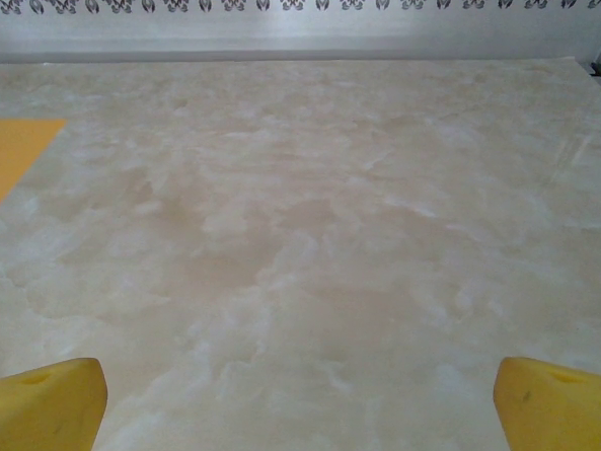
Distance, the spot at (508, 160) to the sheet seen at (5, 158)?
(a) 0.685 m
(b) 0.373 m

b

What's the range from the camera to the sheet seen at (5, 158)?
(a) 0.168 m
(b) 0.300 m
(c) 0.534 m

b

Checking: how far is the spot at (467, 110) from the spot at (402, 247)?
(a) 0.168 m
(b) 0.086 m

a

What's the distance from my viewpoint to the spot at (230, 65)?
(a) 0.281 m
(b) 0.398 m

b

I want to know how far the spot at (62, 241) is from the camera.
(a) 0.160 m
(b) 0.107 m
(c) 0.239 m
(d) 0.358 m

c

